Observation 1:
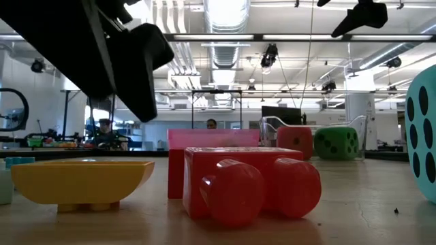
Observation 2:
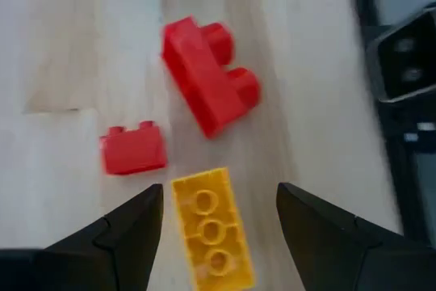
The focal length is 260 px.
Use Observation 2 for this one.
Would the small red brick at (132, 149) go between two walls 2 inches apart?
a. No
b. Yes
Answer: b.
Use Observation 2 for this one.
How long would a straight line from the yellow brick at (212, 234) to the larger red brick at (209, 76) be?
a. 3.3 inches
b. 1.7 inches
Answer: a.
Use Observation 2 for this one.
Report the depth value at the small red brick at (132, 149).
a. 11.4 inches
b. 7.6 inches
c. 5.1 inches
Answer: c.
